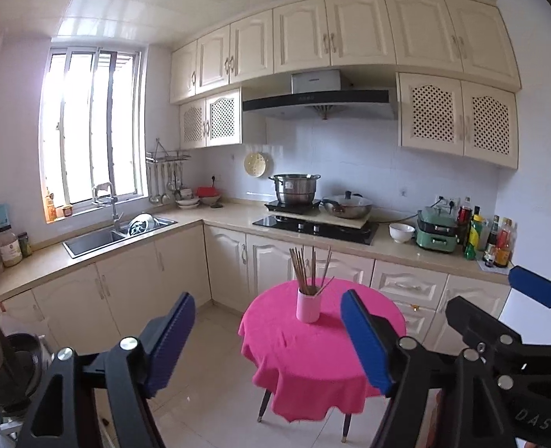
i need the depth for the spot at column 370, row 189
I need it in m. Around 1.581m.
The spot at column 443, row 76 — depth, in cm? 87.9cm.
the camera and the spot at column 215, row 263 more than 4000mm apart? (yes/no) No
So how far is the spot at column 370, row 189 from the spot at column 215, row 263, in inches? That's roughly 49.3in.
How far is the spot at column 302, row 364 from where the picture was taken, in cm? That's 57.6cm.
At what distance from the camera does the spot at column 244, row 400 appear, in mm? About 1041mm from the camera.
